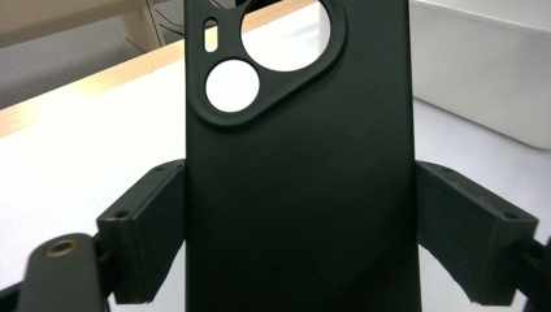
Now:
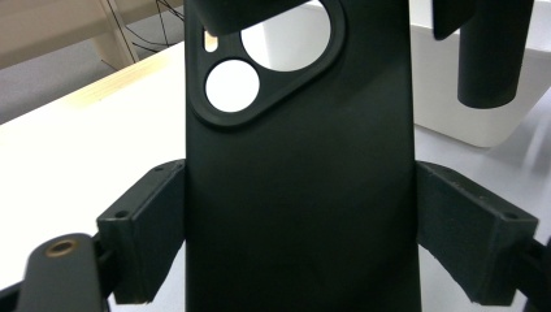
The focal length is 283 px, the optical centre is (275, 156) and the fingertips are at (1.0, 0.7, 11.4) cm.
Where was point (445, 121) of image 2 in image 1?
[503, 119]
